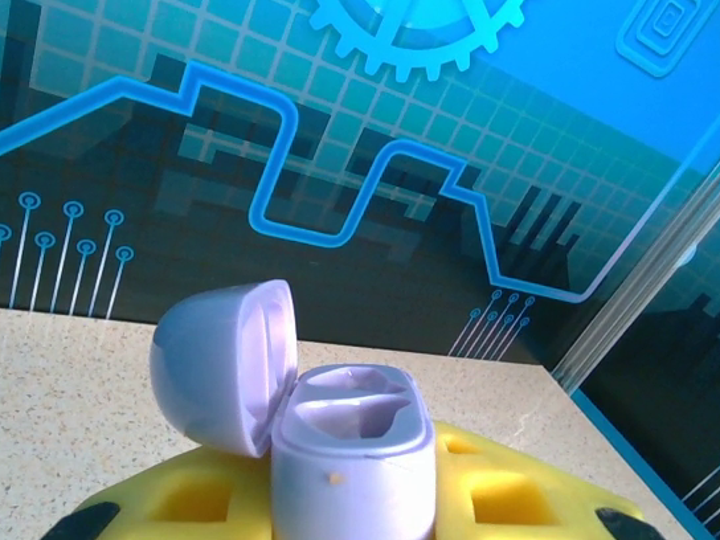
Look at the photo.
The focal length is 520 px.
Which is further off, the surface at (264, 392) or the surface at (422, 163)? surface at (422, 163)
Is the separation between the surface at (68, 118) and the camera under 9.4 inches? no
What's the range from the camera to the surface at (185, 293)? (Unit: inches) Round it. 23
